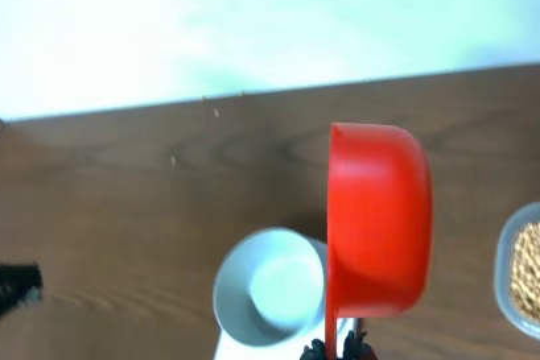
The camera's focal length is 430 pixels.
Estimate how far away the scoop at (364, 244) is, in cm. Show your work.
Real size ≈ 2.5 cm
Edges: (328, 244), (429, 246)
Size in the image = √((429 − 328)² + (246 − 244)²) = 101 px
Depth = focal length × real size ÷ size in the image = 430 × 2.5 ÷ 101 = 10.6 cm
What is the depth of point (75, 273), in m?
0.644
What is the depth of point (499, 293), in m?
0.351
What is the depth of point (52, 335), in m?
0.611
